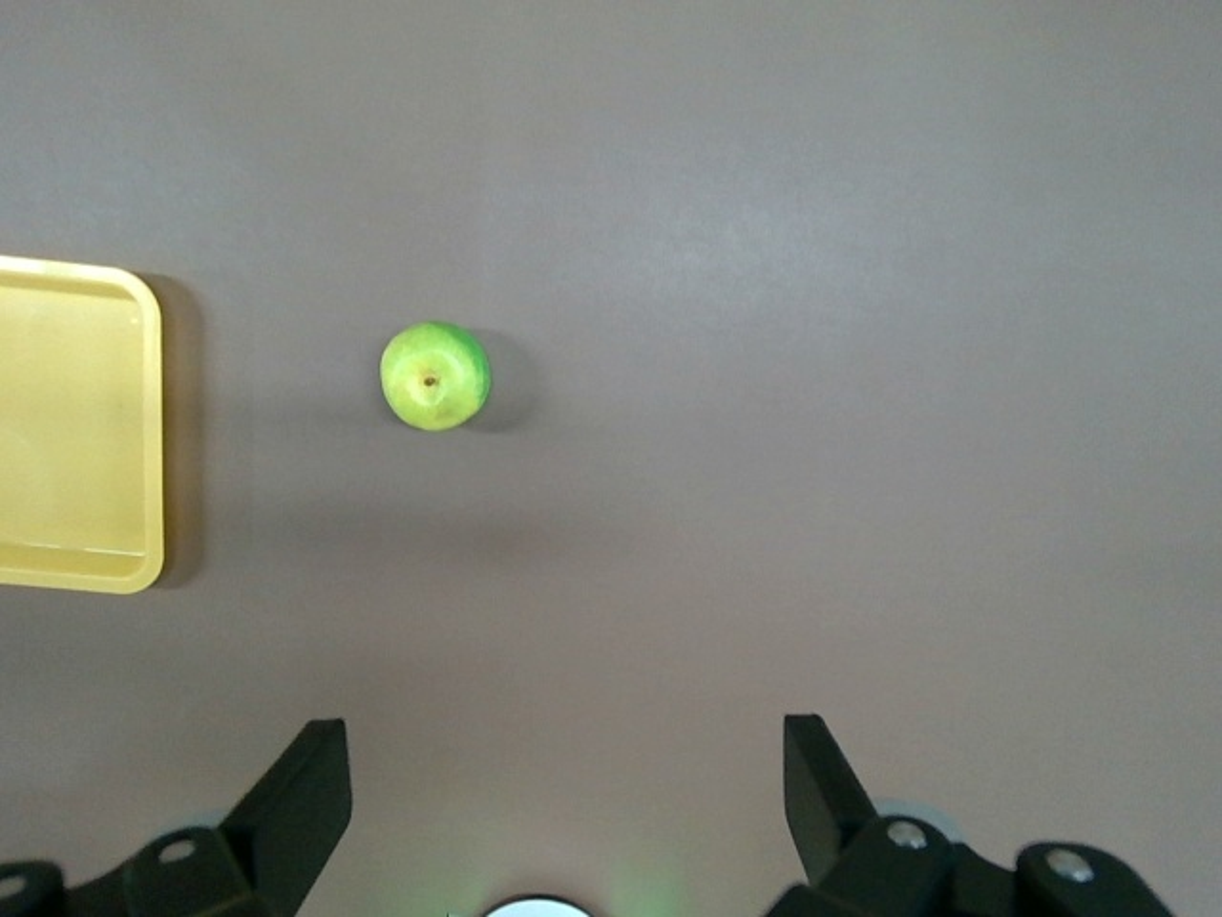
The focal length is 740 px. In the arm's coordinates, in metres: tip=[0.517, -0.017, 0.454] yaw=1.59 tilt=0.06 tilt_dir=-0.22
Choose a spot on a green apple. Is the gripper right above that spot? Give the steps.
Green apple: pixel (434, 363)
Where the gripper would land: (604, 435)
Gap right in the picture ≈ -0.122 m
Gap up in the picture ≈ 0.064 m
Picture right, in the arm's axes = (cos(yaw), sin(yaw)) = (cos(1.59), sin(1.59)) = (-0.019, 1.000)
Picture up, in the arm's axes = (-sin(yaw), cos(yaw)) = (-1.000, -0.019)
Move = gap right × picture right + gap up × picture up = -0.122 × (-0.019, 1.000) + 0.064 × (-1.000, -0.019) = (-0.062, -0.123) m
Goal = tip + move = (0.517, -0.017) + (-0.062, -0.123) = (0.455, -0.140) m
Length of the move = √((-0.062)² + (-0.123)²) = 0.138 m
Lined up (within 0.02 m)? 0.138 ≥ 0.02, so no
